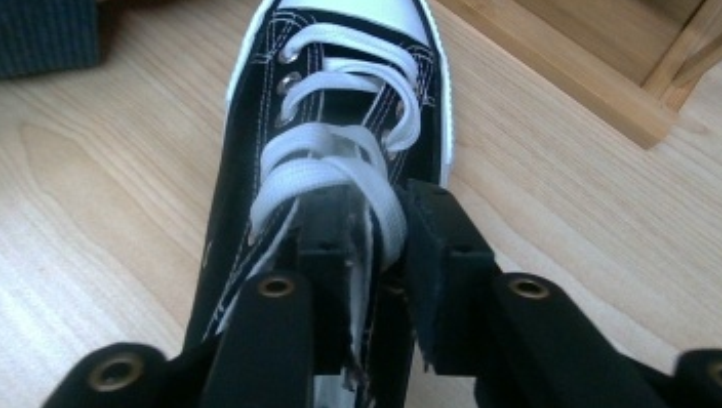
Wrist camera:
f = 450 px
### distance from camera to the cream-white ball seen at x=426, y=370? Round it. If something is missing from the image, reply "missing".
missing

### Point to the sneaker. If something is missing from the image, reply "missing".
x=349, y=85

